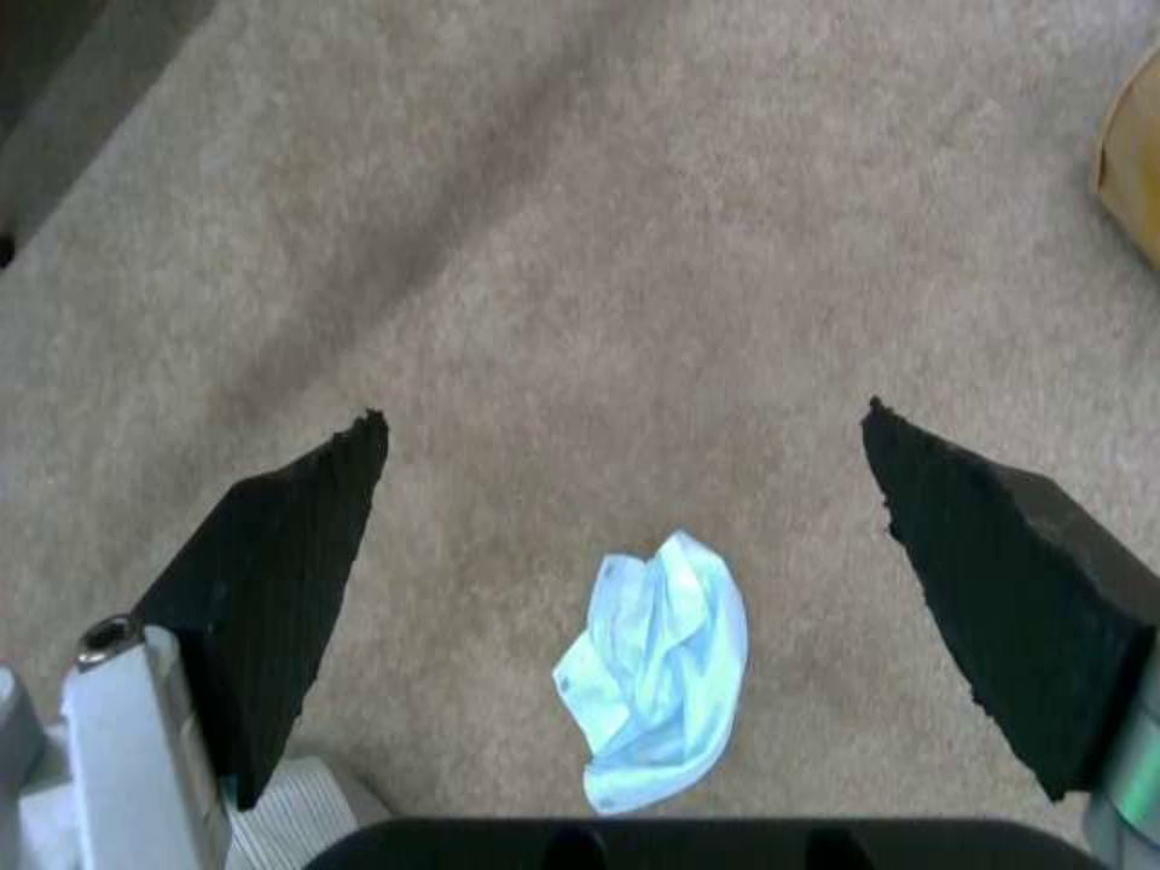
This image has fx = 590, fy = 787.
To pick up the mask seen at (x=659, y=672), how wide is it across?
11.3 cm.

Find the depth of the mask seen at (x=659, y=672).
31.3 cm.

